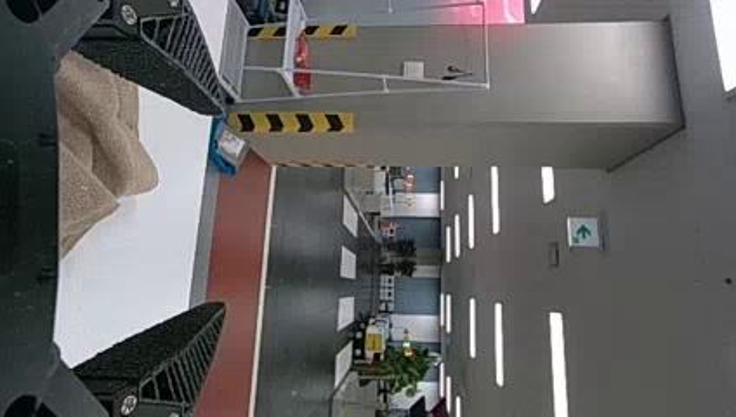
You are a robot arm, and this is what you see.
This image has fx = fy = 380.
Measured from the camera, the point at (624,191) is 2.68 m away.
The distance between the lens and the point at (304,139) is 2.50 m.
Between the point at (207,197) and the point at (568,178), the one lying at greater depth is the point at (568,178).
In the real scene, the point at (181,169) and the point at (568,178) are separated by 3.73 m, point to point.
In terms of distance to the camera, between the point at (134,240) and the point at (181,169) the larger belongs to the point at (181,169).
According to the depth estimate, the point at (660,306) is 2.27 m from the camera.
